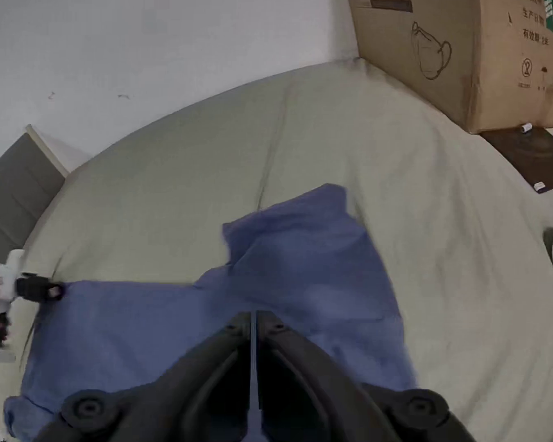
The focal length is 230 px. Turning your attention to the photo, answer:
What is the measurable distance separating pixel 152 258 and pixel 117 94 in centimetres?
83.1

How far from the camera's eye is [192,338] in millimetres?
217

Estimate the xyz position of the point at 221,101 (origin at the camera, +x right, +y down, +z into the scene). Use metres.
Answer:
(-0.175, -0.402, 0.698)

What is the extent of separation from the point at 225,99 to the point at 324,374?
0.80 metres

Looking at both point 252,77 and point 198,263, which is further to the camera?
point 252,77

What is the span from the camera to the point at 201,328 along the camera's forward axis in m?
0.22

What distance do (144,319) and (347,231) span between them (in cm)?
27.1

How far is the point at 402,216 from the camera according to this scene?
253 mm

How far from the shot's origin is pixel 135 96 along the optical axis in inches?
28.74

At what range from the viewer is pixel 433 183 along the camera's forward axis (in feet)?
0.89

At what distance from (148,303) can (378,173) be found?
1.174 feet

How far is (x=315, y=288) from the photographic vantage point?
0.22 meters

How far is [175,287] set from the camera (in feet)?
0.88

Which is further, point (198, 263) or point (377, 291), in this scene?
point (198, 263)

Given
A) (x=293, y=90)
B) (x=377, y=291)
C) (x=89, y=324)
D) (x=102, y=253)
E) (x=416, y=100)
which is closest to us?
(x=377, y=291)

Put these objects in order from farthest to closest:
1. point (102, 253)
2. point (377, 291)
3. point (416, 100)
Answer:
point (416, 100) > point (102, 253) > point (377, 291)

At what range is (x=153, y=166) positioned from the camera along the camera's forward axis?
0.52 meters

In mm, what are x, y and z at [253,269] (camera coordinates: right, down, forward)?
(-25, 53, 252)

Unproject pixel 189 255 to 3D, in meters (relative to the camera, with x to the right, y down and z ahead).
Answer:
(-0.116, 0.048, 0.297)

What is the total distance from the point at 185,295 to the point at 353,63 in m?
0.83

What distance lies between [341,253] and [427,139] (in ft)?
0.88

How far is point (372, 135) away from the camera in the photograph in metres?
0.36
